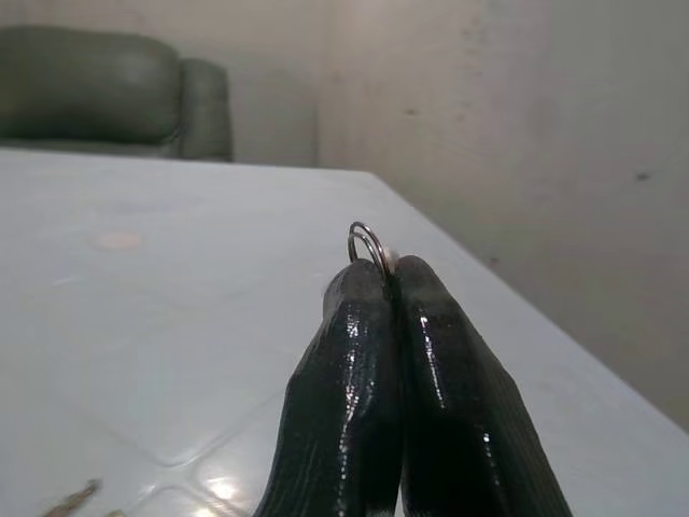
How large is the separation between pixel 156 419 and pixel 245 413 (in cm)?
4.7

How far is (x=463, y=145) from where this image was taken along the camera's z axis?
79.3 cm

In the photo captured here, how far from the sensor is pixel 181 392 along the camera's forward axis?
9.92 inches

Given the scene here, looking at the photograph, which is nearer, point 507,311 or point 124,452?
point 124,452

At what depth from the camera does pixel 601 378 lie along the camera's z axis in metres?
0.31

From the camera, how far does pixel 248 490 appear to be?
199 millimetres

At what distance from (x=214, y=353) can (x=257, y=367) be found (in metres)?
0.03

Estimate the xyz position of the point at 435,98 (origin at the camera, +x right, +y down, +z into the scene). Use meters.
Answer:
(0.175, -0.301, 0.844)

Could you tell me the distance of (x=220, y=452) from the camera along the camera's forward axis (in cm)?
21.7

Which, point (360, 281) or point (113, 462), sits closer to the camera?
point (360, 281)

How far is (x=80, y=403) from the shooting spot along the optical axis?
0.774ft

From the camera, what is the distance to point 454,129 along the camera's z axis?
807 mm

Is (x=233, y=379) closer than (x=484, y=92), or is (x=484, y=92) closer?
(x=233, y=379)

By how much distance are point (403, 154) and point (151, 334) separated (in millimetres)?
748

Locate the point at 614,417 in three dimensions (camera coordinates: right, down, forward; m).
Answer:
(0.170, 0.103, 0.275)

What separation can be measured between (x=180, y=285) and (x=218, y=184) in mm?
514

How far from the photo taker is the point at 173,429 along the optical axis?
227 mm
